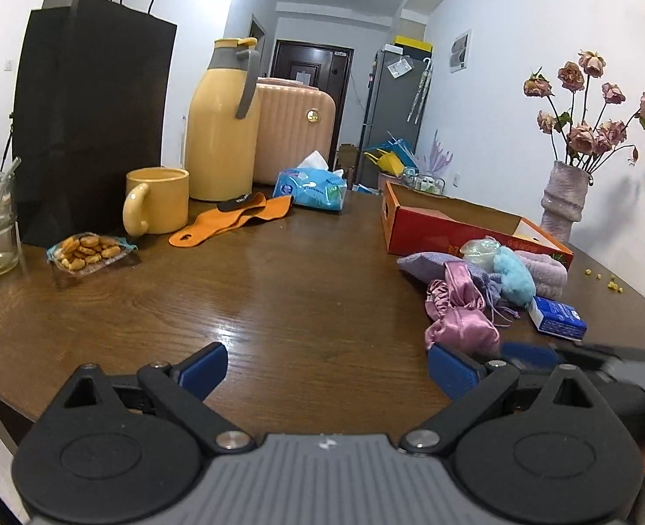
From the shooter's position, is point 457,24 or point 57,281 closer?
point 57,281

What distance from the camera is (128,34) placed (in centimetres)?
29.9

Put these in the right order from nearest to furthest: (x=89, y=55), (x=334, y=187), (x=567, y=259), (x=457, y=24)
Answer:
(x=89, y=55) < (x=567, y=259) < (x=334, y=187) < (x=457, y=24)

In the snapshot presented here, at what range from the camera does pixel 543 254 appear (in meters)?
0.424

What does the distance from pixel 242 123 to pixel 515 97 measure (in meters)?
1.513

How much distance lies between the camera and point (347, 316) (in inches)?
12.09

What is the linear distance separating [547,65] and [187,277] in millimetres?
1626

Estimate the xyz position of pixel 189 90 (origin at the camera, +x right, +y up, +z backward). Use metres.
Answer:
(-1.197, 1.545, -2.442)

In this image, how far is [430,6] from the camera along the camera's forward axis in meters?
2.633

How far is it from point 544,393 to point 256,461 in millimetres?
75

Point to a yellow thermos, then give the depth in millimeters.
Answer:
(222, 128), 513 millimeters

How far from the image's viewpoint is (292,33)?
4.039 metres

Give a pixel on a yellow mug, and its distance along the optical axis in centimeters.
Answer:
(159, 202), 38.6 centimeters

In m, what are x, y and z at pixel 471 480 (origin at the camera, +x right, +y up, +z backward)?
(0.026, -0.038, -0.043)

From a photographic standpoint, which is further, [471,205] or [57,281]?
[471,205]

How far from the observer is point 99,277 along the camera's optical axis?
285mm

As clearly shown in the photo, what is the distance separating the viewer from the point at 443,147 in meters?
2.349

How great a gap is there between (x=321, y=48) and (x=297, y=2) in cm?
85.5

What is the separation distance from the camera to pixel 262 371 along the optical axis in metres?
0.223
